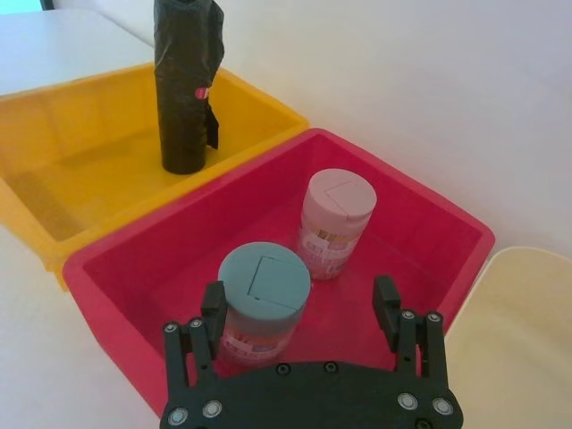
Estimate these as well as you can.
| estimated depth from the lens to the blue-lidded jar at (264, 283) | 18.4 cm. |
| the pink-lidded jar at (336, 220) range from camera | 23.6 cm. |
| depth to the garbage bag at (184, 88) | 28.5 cm. |
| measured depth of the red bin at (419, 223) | 29.4 cm. |
